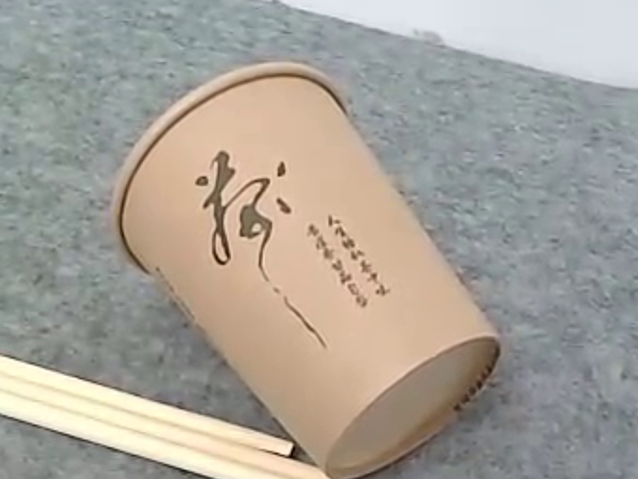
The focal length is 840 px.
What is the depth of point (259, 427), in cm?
22.8
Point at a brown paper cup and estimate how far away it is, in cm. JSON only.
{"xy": [256, 201], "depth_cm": 19.5}
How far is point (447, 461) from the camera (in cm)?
22.7
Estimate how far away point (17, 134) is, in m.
0.29
